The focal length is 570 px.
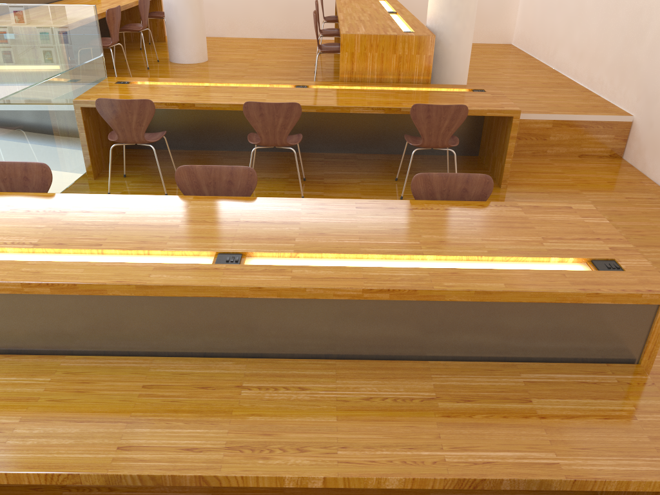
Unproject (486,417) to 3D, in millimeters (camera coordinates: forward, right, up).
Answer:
(1873, 514, -556)

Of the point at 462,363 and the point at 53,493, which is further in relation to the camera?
the point at 53,493

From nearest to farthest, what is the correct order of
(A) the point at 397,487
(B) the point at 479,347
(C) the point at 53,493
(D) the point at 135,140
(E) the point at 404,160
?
(A) the point at 397,487
(B) the point at 479,347
(C) the point at 53,493
(D) the point at 135,140
(E) the point at 404,160

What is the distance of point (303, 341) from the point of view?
2.09m

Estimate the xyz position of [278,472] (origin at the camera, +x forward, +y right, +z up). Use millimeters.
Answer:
(1660, -151, -654)

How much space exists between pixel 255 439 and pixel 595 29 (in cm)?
551

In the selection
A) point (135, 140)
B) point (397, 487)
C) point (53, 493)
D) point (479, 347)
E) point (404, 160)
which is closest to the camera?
point (397, 487)

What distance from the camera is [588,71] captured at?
575 cm

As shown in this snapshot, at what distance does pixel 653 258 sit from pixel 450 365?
206cm

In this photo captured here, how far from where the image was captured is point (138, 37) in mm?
7531

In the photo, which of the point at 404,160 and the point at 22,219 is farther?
the point at 404,160

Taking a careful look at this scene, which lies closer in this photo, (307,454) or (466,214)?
(307,454)

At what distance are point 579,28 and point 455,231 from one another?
4741 millimetres

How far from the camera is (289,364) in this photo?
2.08 metres

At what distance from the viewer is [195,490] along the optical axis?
2304 millimetres

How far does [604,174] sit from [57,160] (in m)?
4.21

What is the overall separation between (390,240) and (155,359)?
1.00m

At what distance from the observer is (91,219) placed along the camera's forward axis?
7.81 ft

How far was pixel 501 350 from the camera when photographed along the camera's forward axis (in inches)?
83.2

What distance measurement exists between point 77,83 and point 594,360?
390 centimetres

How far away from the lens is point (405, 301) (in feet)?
6.58

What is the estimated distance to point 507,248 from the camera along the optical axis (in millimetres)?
2242

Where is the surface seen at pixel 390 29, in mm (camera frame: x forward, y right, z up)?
(4812, 513, 1837)
